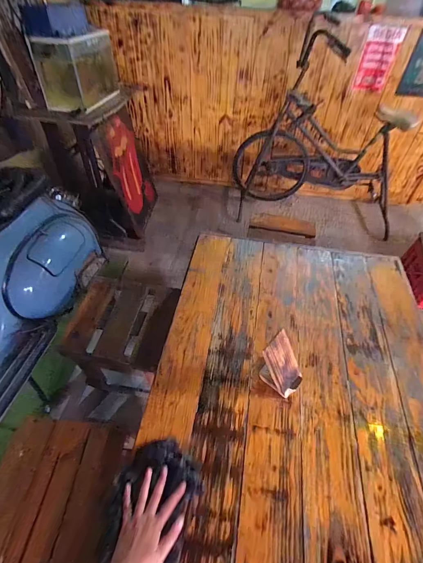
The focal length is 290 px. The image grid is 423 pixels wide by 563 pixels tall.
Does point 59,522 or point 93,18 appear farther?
point 93,18

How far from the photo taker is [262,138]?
1960 millimetres

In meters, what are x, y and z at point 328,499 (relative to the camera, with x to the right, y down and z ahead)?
(0.224, 0.416, 0.561)

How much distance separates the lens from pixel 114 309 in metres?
1.139

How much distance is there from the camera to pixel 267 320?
0.830m

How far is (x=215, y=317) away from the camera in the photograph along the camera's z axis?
0.832 m

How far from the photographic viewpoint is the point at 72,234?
48.06 inches

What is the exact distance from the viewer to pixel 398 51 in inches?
60.04

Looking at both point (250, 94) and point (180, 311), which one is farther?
point (250, 94)

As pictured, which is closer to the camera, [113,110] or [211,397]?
[211,397]

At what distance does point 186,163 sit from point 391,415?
2.031 m

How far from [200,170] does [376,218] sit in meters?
1.263

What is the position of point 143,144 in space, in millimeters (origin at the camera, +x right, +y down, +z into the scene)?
(-501, -1018, 2173)

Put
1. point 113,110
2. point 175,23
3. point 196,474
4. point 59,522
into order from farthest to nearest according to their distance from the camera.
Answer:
point 175,23 → point 113,110 → point 59,522 → point 196,474

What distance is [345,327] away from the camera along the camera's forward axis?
0.816 meters

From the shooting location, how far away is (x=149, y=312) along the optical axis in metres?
1.052

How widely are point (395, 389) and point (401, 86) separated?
176.0 cm

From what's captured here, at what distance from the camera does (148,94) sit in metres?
1.961

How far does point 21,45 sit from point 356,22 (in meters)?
1.634

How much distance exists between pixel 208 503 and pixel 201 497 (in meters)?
0.016

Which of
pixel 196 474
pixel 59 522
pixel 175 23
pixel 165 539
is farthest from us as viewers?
pixel 175 23

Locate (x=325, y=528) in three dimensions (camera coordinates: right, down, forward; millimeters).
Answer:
(206, 448, 532)

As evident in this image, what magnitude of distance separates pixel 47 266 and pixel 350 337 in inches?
41.89
